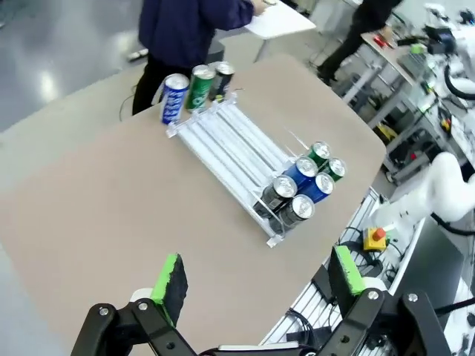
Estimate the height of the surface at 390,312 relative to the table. 0.469 m
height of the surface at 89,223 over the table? 0.000 m
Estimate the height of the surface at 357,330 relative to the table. 0.472 m
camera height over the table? 0.544 m
